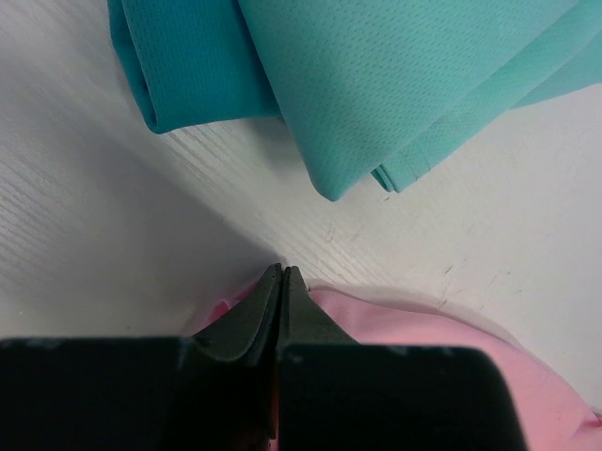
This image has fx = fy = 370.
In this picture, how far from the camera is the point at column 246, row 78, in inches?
The camera is 3.9 in from the point at column 246, row 78.

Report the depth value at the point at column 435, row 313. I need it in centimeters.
Around 21.3 cm.

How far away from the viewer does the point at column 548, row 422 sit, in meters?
Around 0.338 m.

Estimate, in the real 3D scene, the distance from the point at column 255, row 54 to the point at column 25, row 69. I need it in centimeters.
I get 6.0 cm.

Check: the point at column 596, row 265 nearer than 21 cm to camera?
nope

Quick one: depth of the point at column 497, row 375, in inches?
That's 1.3 in.

